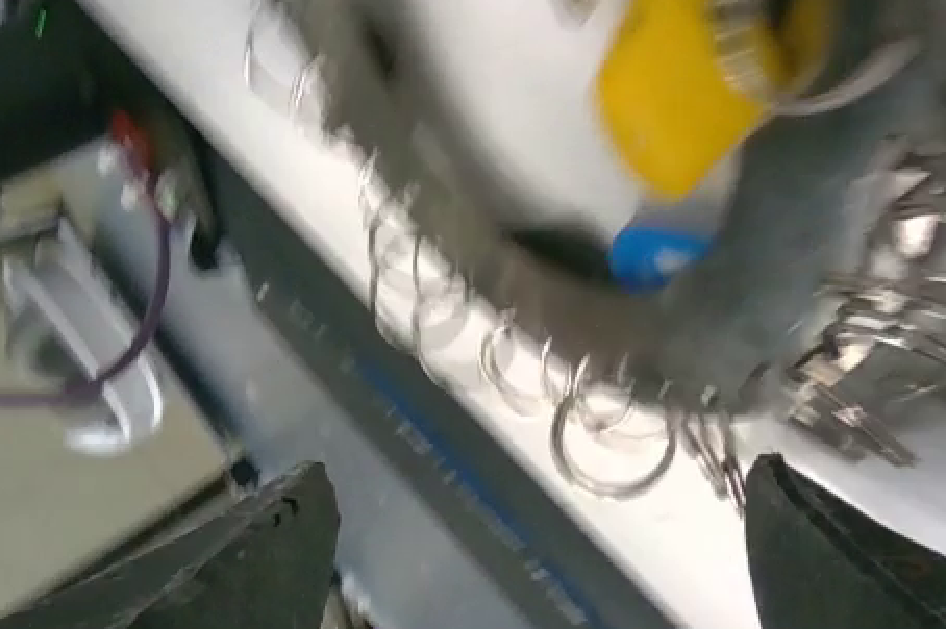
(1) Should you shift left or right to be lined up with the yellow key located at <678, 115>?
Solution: right
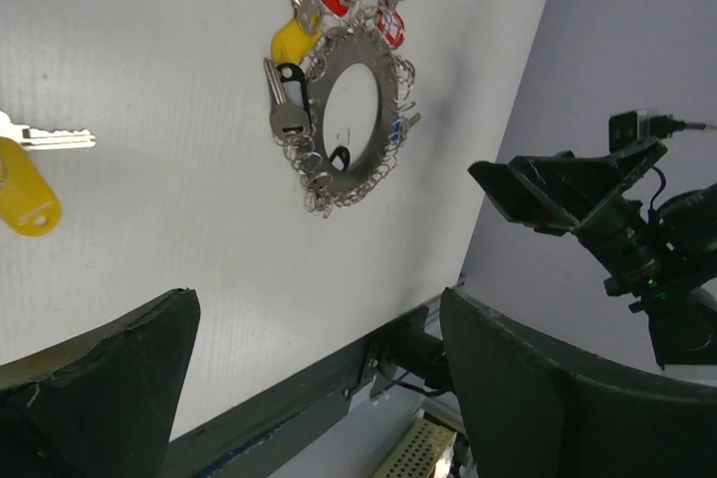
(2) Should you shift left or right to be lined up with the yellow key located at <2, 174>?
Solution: left
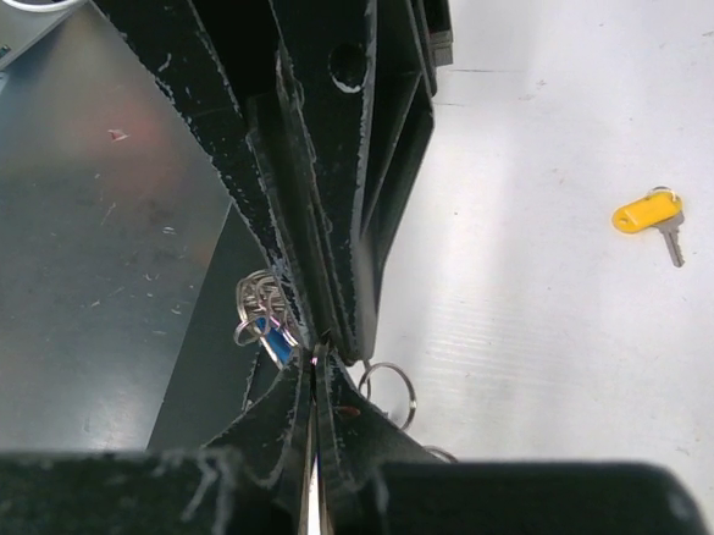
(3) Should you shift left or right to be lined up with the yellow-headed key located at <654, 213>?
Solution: right
